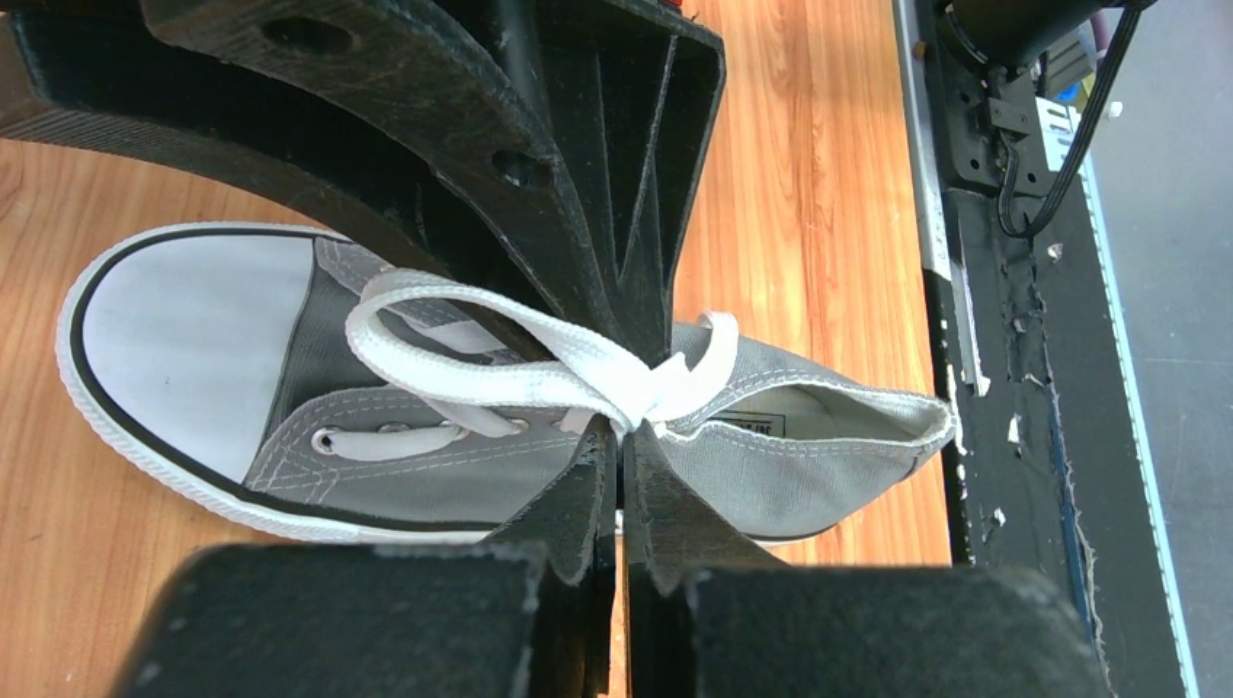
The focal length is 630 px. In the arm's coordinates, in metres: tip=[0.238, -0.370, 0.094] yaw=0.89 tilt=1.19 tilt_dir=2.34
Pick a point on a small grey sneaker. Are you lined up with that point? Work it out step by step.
Small grey sneaker: at (288, 374)
Spot straight below the gripper: (557, 464)
Error right in the image ~ -0.081 m
Error up in the image ~ 0.016 m
Image right, in the arm's axes = (cos(yaw), sin(yaw)) = (cos(0.89), sin(0.89)) = (0.629, 0.777)
Image up, in the arm's axes = (-sin(yaw), cos(yaw)) = (-0.777, 0.629)
Move = error right * image right + error up * image up = -0.081 * (0.629, 0.777) + 0.016 * (-0.777, 0.629) = (-0.063, -0.053) m
Target = tip + move = (0.238, -0.370) + (-0.063, -0.053) = (0.175, -0.423) m
Distance to move = sqrt((-0.063)**2 + (-0.053)**2) = 0.082 m
Lined up (within 0.02 m)? 0.082 >= 0.02, so no
